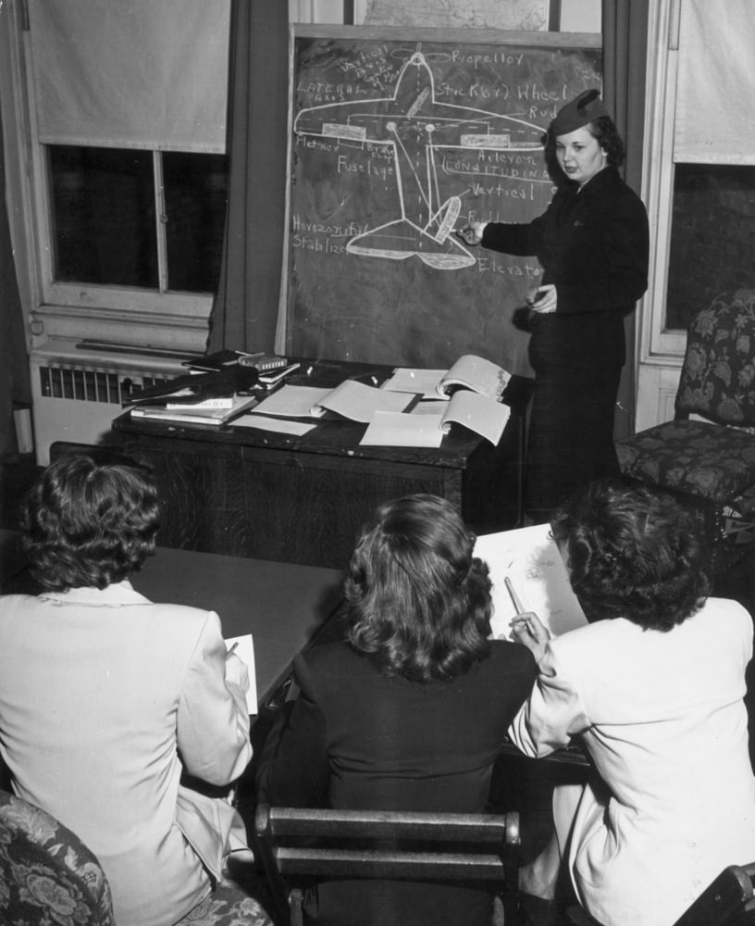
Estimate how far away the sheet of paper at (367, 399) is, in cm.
303.3
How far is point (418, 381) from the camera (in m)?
3.244
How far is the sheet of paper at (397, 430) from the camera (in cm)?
283.1
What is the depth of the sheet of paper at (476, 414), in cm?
292.2
